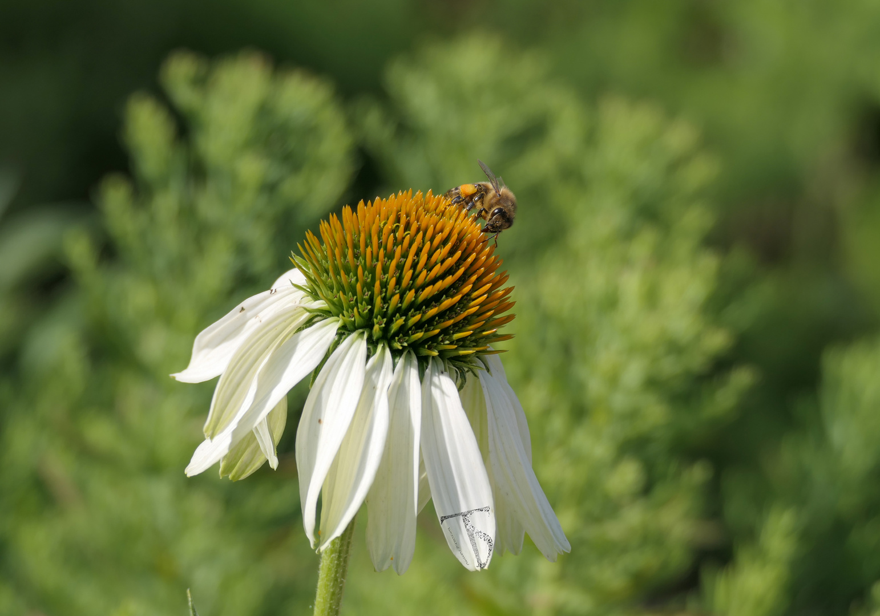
Q: From this vantage point, how far off is the surface at (464, 361)?
A: Roughly 16 centimetres from the viewpoint.
Q: If I drew a straight line from the honeybee at (488, 202) to the white drooping petal at (398, 474), how long would it be?
A: Roughly 8 centimetres in a straight line.
Q: Between the surface at (236, 133) and the white drooping petal at (398, 474), what's closest to the camera?
A: the white drooping petal at (398, 474)
Q: Please tell me whether the honeybee or the surface at (445, 493) is farther from the camera.
A: That's the honeybee.
Q: Judging from the image, how far is the surface at (236, 133) from the surface at (445, 493)?
A: That's roughly 17 centimetres.
Q: Estimate depth: the surface at (547, 429).
A: Roughly 26 centimetres from the viewpoint.
Q: If you measured straight from the surface at (547, 429) to the surface at (464, 361) with a ruler, what would you get?
A: roughly 11 centimetres
